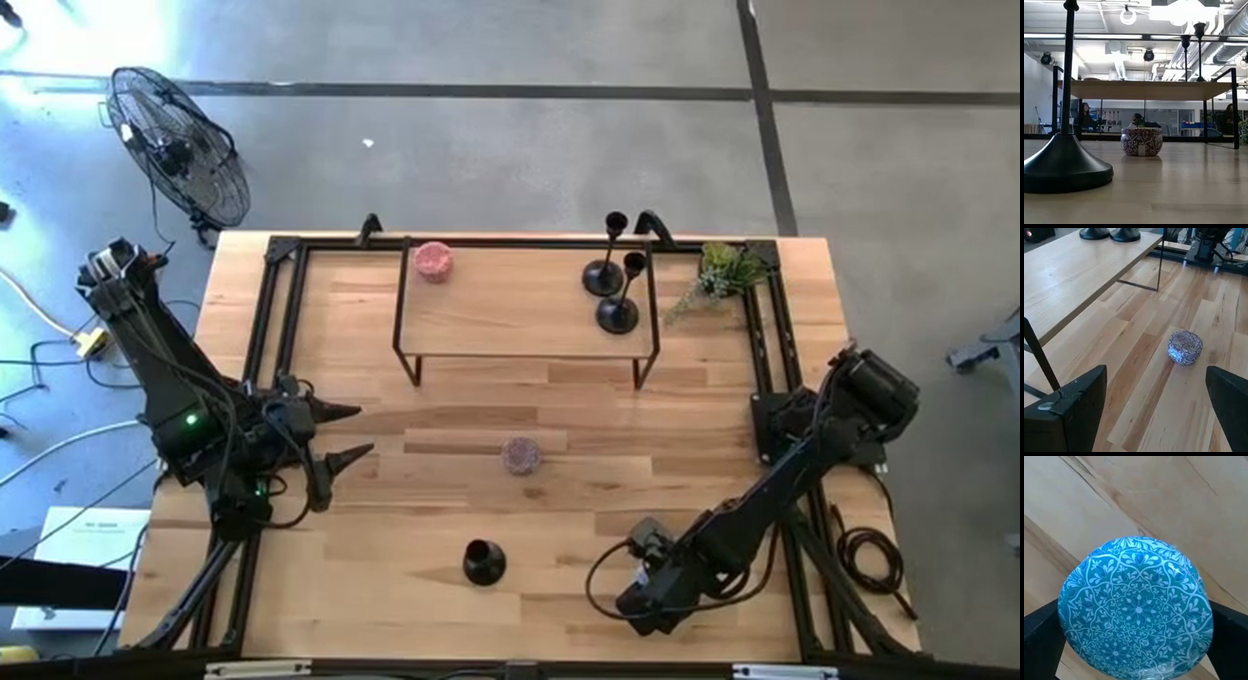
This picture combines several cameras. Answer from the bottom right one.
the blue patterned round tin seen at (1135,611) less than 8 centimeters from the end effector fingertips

Yes

